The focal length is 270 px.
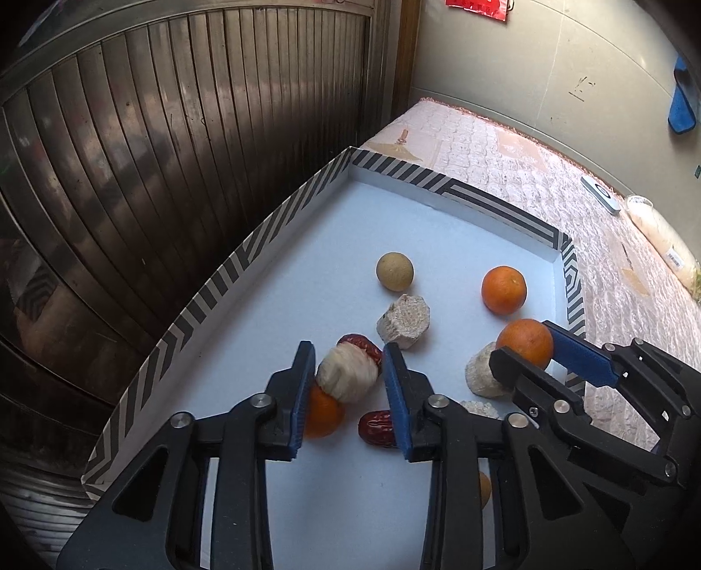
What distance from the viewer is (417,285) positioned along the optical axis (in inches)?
7.26

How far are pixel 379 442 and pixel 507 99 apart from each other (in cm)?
82.3

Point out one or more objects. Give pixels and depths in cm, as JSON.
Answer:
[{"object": "white tray", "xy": [245, 263], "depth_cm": 15.9}, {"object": "dried red date", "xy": [378, 430], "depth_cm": 11.4}, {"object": "small orange fruit", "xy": [322, 412], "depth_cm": 11.1}, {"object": "faceted beige chunk", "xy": [405, 322], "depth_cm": 14.6}, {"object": "round tan fruit", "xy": [394, 272], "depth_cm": 16.6}]

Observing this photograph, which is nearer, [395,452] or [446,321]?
[395,452]

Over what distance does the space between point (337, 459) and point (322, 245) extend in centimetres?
14.5

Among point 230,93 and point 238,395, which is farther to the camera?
point 230,93

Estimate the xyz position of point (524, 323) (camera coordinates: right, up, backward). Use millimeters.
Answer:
(90, -20, -119)

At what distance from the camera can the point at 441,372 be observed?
0.149 metres

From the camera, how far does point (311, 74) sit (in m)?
0.319

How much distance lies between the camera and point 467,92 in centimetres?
55.9

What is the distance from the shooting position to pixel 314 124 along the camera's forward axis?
395 mm

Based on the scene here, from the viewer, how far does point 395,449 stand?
0.402 ft

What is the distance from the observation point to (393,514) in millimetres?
100

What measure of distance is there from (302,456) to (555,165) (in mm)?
575

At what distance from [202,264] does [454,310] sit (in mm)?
276

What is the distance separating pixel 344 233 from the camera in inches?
8.26

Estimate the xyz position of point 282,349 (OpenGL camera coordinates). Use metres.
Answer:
(-0.040, -0.038, -0.152)

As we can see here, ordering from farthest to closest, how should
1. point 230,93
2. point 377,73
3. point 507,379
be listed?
point 377,73 > point 230,93 > point 507,379
